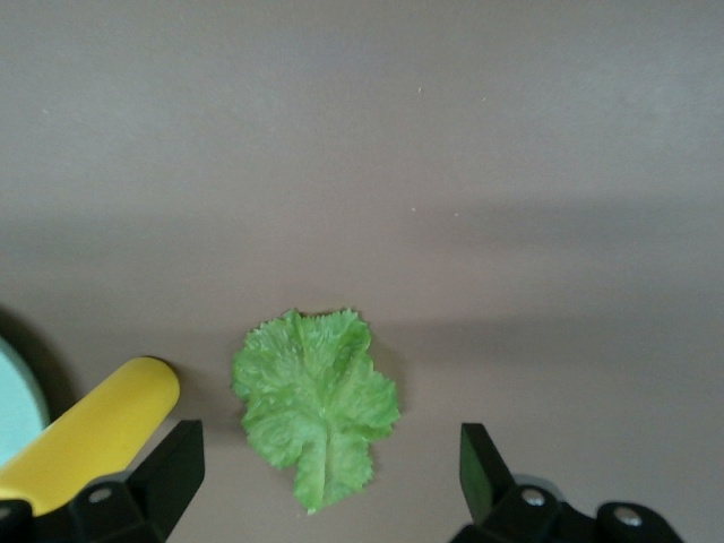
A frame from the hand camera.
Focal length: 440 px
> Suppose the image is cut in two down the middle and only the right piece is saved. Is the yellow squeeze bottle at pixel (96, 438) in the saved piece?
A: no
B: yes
A
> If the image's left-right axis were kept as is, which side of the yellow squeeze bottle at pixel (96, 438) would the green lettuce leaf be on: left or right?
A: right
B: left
A
